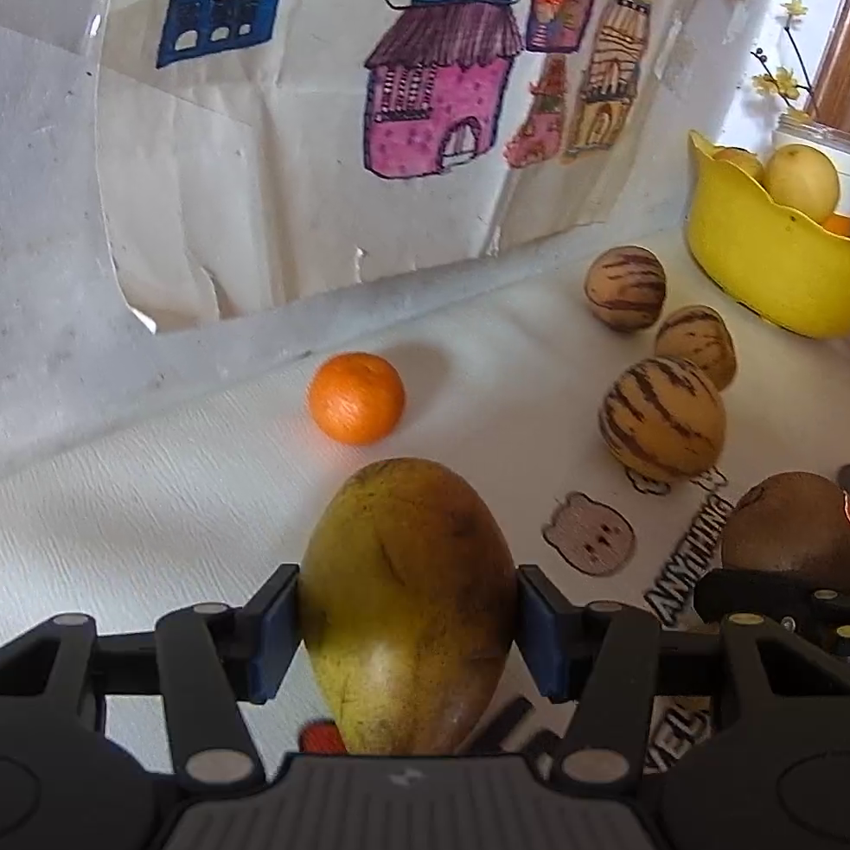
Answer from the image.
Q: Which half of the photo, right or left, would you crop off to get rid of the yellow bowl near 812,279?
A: Right.
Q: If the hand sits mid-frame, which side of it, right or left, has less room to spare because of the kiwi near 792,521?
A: Right.
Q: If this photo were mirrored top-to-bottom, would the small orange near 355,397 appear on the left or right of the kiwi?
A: Left.
